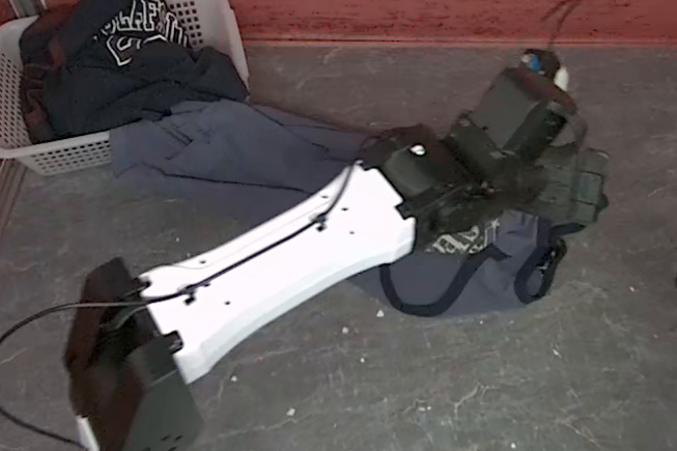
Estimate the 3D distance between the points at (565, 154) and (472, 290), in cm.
35.5
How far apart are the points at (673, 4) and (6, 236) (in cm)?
106.2
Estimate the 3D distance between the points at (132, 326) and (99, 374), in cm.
3.9
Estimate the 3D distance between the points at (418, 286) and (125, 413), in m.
0.554
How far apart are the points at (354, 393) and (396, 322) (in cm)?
10.1
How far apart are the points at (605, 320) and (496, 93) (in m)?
0.507
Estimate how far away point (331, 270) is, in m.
0.516
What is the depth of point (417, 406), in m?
0.869
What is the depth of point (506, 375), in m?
0.892
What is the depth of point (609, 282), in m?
0.982
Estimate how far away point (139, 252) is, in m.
0.993
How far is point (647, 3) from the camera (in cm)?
121.0
